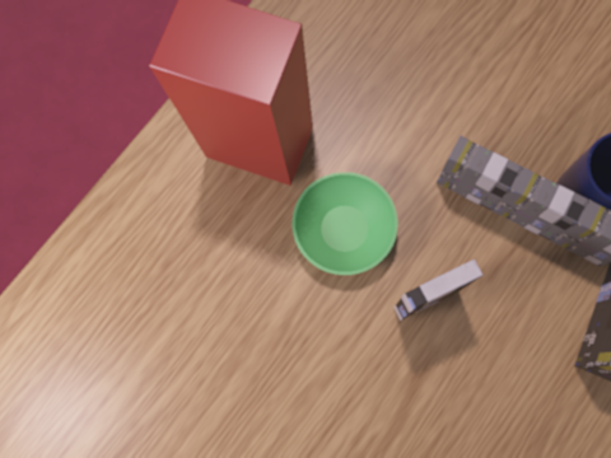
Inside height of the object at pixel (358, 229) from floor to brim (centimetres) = 3
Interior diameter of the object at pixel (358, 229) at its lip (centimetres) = 11
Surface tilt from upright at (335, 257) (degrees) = 49
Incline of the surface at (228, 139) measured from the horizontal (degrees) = 90
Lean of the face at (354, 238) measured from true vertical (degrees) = 90
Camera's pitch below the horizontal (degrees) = 77
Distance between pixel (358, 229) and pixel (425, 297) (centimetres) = 17
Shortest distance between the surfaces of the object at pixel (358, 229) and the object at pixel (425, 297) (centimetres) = 5
